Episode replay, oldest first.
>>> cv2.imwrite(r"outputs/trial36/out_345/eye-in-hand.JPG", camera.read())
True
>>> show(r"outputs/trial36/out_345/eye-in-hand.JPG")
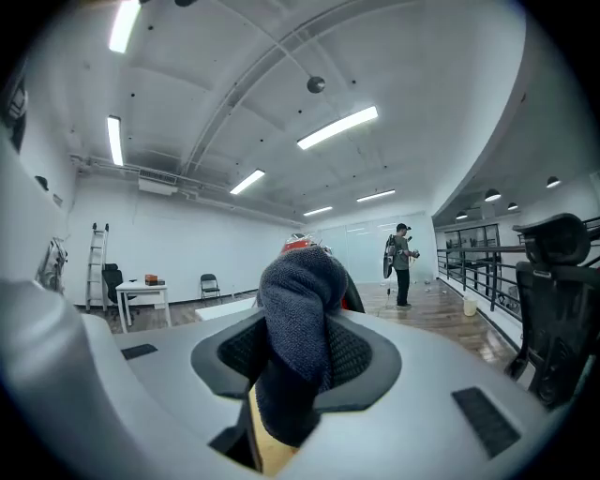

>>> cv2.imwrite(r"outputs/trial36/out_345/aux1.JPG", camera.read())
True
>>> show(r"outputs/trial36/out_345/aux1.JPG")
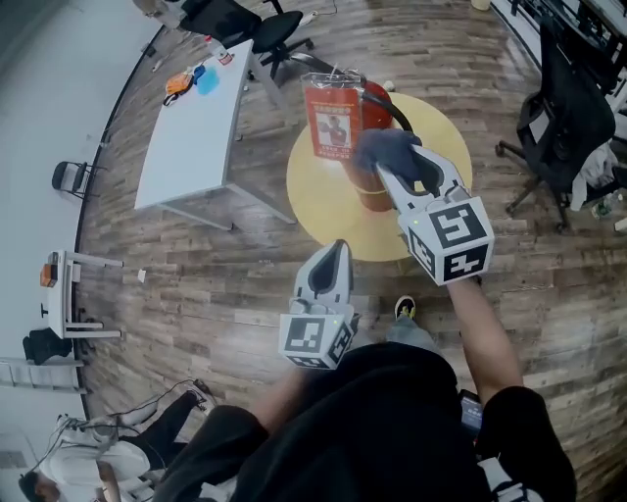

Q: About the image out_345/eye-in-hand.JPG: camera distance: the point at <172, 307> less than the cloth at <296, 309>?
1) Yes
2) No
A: 2
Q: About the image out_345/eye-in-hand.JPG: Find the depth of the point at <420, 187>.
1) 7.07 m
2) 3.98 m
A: 2
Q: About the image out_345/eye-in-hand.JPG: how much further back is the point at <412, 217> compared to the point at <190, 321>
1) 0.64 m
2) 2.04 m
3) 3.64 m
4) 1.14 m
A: 2
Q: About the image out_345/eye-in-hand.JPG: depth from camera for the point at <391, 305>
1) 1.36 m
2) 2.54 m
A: 2
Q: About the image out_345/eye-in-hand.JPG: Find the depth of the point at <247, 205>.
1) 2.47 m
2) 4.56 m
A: 2
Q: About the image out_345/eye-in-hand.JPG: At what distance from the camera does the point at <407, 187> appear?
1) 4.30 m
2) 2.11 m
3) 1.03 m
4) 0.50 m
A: 1
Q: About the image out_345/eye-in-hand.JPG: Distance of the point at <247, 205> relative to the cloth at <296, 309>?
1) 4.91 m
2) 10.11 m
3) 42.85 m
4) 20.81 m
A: 1
